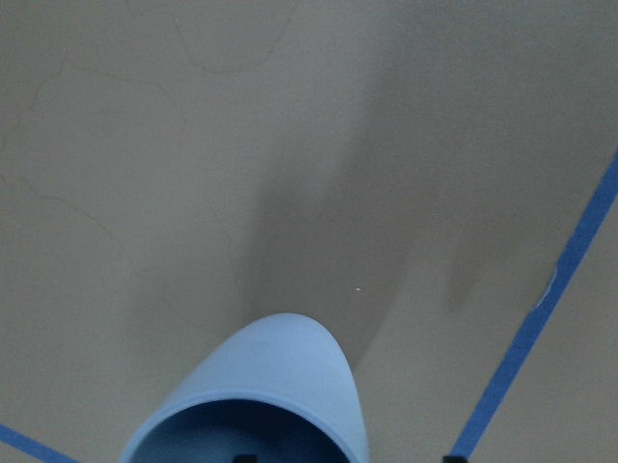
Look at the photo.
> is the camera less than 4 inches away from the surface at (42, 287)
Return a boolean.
False
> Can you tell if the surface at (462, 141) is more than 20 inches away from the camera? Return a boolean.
False
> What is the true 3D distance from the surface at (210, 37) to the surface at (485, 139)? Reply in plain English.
About 5.5 inches, straight-line.
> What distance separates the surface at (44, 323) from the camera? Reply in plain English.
9.6 inches or so.
